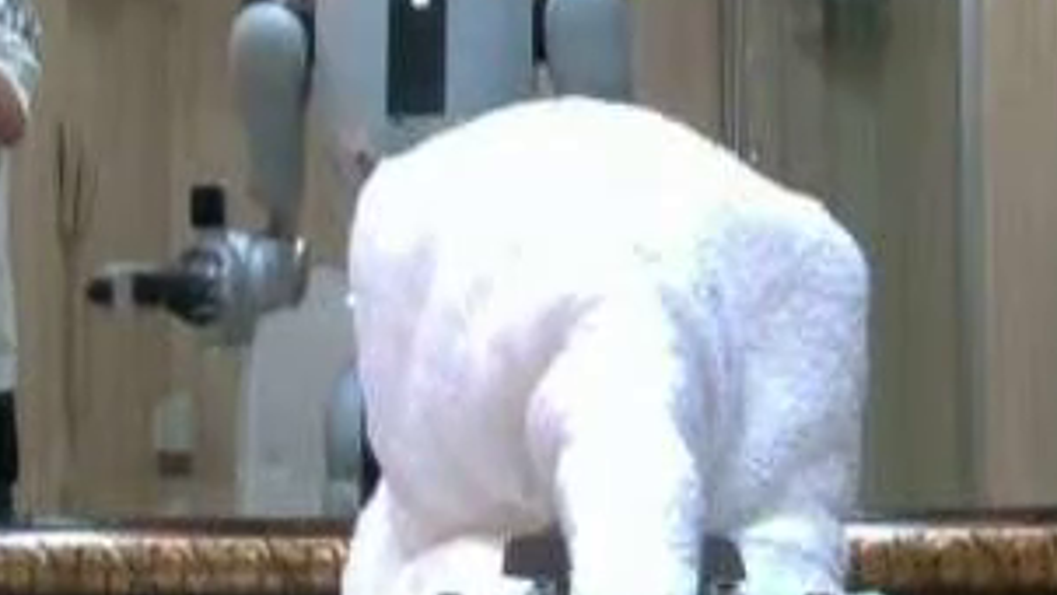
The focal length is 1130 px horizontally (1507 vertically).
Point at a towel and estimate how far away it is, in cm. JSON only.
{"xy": [603, 351], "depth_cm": 20.4}
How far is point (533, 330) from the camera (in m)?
0.21
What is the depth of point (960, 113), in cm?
230.5
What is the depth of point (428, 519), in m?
0.23
